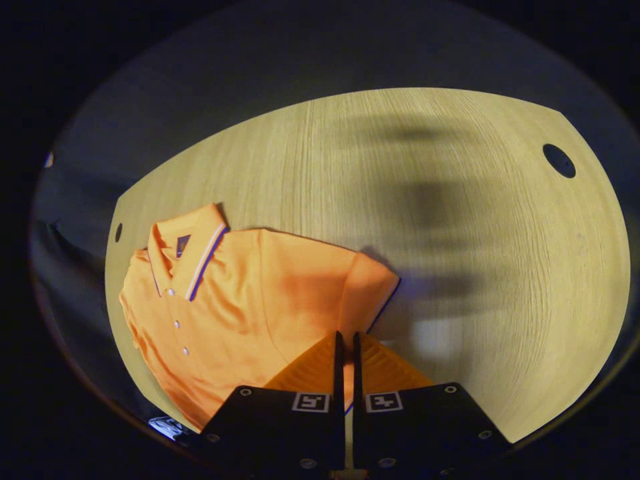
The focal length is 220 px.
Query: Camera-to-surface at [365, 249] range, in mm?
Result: 171 mm.
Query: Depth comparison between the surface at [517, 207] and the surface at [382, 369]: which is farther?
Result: The surface at [517, 207].
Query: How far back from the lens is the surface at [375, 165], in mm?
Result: 187 mm.
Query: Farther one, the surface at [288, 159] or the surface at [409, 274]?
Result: The surface at [288, 159].
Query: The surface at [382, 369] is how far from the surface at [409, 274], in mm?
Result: 93 mm.
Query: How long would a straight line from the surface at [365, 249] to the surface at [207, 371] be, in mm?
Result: 247 mm.
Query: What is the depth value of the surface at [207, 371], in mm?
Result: 188 mm.
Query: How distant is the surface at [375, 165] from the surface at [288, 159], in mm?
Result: 97 mm.
